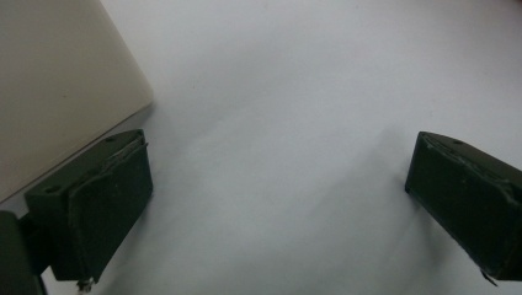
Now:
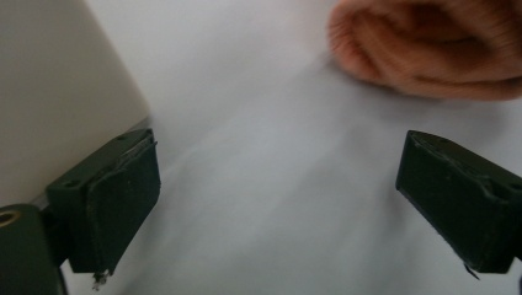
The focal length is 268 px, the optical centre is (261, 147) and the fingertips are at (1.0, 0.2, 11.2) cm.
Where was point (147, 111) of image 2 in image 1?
[150, 97]
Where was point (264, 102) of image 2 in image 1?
[278, 92]
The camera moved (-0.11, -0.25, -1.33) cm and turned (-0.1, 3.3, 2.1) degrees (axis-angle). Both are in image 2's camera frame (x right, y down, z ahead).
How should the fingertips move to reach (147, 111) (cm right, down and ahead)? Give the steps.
Match in image 1: (150, 97)
Lens distortion: small
Without the rotation = (150, 97) rotated by (0.1, -3.3, -2.1) degrees = (130, 100)
Parallax in x = 130 - 147 = -17 px
Pixels from centre = 130 - 261 = -131 px
Depth = (focal length × move right - pixels from centre × move ahead) / parallax = (268 × (-0.11) - (-131) × (-1.33)) / (-17) = (-29.48 - 174.23) / (-17) = -203.71 / (-17) = 12.0 cm
Right of the camera = (x - centre x) × depth / focal length = (147 - 261) × 12.0 / 268 = -5.1 cm
Down from the camera = (y - centre y) × depth / focal length = (111 - 147) × 12.0 / 268 = -1.6 cm
From the fingertips = (right, down, depth) - fingertips = (-5.1, -1.6, 12.0) - (1.0, 0.2, 11.2) = (-6.1, -1.8, 0.8) cm
Is that point where the fingertips would close? no
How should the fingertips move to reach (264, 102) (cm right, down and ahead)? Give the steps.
Match in image 1: (278, 92)
Lens distortion: small
Without the rotation = (278, 92) rotated by (0.1, -3.3, -2.1) degrees = (261, 91)
Parallax in y = 91 - 102 = -11 px
Pixels from centre = 91 - 147 = -56 px
Depth = (focal length × move down - pixels from centre × move ahead) / parallax = (268 × (-0.25) - (-56) × (-1.33)) / (-11) = (-67 - 74.48) / (-11) = -141.48 / (-11) = 12.9 cm
Right of the camera = (x - centre x) × depth / focal length = (264 - 261) × 12.9 / 268 = 0.1 cm
Down from the camera = (y - centre y) × depth / focal length = (102 - 147) × 12.9 / 268 = -2.2 cm
From the fingertips = (right, down, depth) - fingertips = (0.1, -2.2, 12.9) - (1.0, 0.2, 11.2) = (-0.9, -2.4, 1.7) cm
Is that point where the fingertips would close? no
